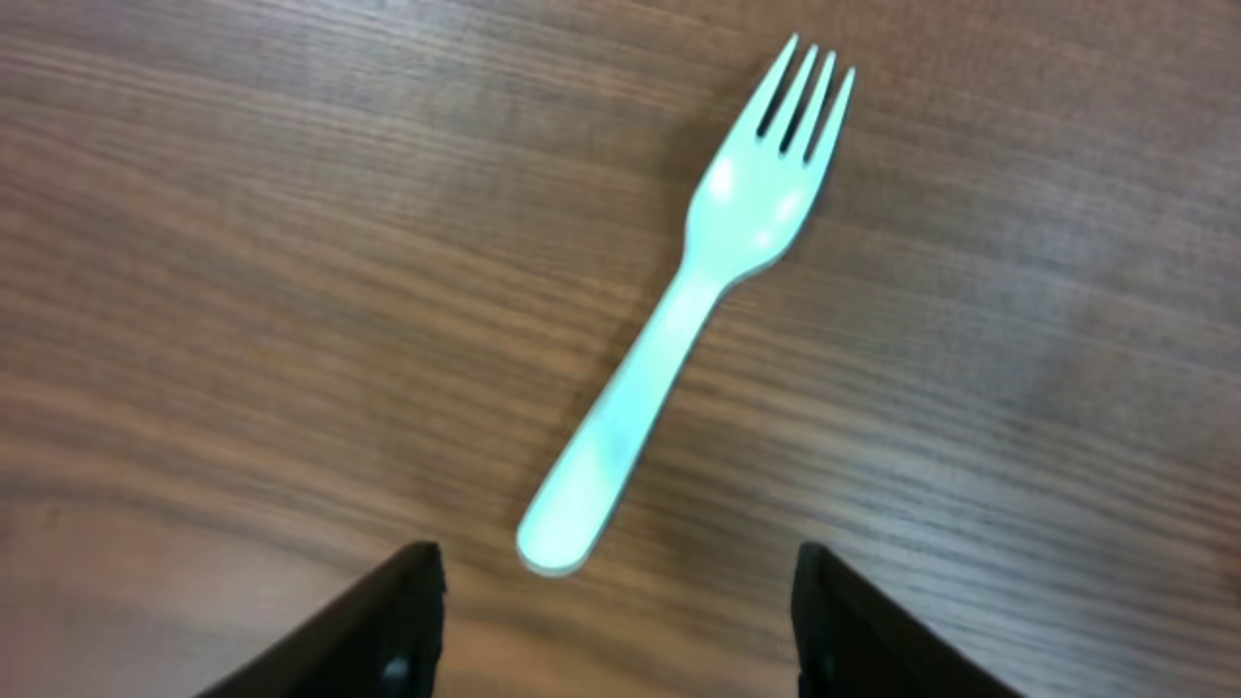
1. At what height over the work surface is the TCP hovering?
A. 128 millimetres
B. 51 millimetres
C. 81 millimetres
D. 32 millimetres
C.
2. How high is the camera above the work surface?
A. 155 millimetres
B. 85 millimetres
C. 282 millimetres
A.
